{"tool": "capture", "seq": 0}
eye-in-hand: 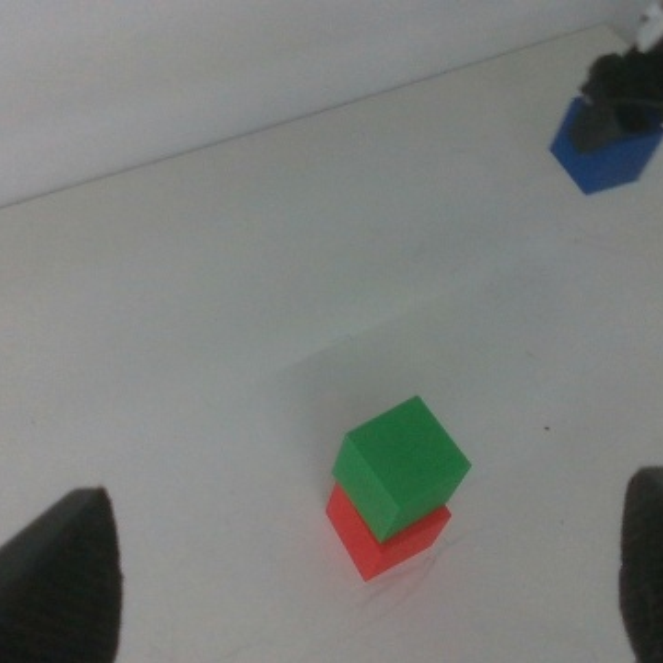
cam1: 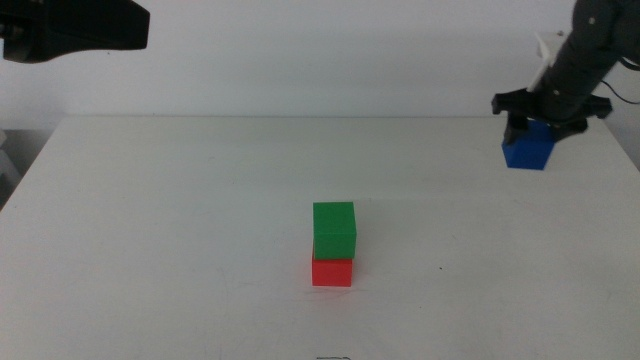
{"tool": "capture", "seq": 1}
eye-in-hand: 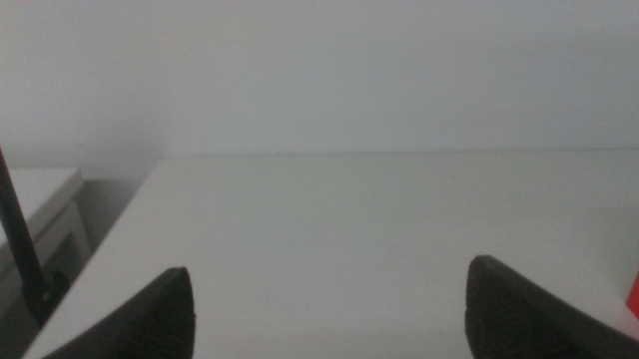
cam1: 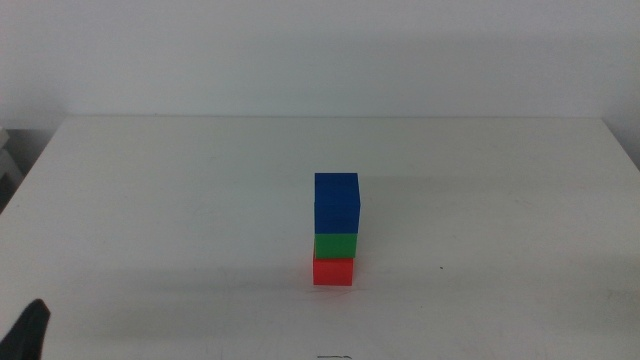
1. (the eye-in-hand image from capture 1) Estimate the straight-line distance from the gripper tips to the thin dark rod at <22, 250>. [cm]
I estimate 43.9 cm.
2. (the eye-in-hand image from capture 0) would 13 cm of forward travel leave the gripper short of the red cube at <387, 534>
Yes
